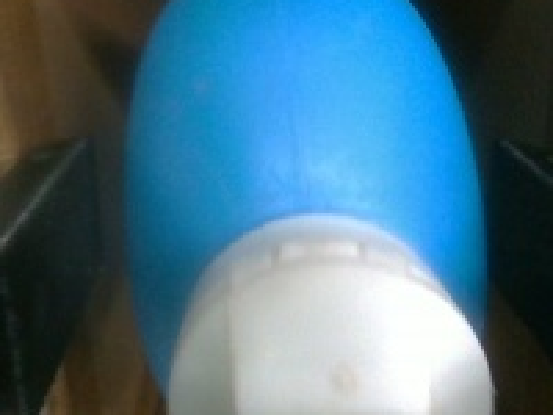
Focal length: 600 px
the surface at (29, 153) to the blue bottle at pixel (305, 128) straight line: 3.9 cm
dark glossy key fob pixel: not in the image
